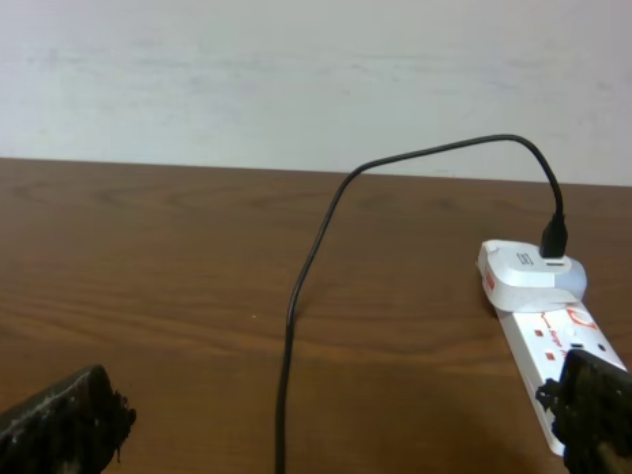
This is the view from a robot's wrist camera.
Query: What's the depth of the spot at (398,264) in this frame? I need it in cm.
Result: around 42.7 centimeters
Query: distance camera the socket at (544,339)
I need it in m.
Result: around 0.306 meters
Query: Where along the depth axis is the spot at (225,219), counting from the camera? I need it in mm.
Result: around 505 millimeters
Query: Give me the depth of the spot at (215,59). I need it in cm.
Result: around 56.2 centimeters
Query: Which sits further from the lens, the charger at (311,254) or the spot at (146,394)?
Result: the charger at (311,254)
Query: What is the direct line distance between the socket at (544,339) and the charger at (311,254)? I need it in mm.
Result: around 206 millimeters
